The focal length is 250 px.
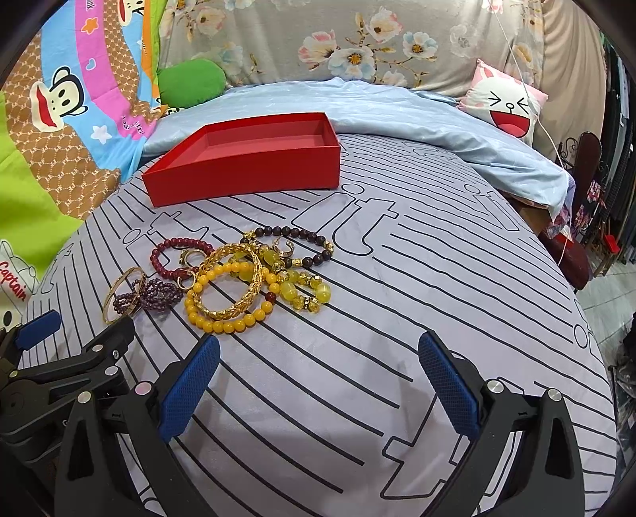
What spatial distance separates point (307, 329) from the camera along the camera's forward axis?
0.149 m

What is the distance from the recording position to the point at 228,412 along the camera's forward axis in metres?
0.110

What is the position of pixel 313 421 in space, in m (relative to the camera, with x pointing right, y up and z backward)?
(-0.003, -0.079, -0.108)

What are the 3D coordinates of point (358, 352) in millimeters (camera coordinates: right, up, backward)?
(23, -50, -136)

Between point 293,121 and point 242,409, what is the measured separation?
1.485 feet

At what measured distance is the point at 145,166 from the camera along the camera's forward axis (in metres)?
0.385

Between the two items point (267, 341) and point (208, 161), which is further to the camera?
point (208, 161)

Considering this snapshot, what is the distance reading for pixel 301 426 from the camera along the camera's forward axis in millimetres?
106

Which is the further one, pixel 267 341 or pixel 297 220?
pixel 297 220

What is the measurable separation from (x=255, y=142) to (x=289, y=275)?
0.346 metres

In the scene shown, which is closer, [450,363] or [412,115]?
[450,363]

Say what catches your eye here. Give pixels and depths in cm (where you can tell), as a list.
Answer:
- green cushion [191, 82]: 71.5 cm
- white cartoon-face pillow [505, 105]
- pale blue quilt [398, 115]: 47.5 cm

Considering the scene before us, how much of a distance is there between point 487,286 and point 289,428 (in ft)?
0.573

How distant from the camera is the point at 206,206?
0.819 ft

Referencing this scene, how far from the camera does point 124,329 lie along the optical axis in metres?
0.116

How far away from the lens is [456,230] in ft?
0.702

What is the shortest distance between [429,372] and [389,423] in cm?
3.6

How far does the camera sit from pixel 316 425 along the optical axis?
10.7cm
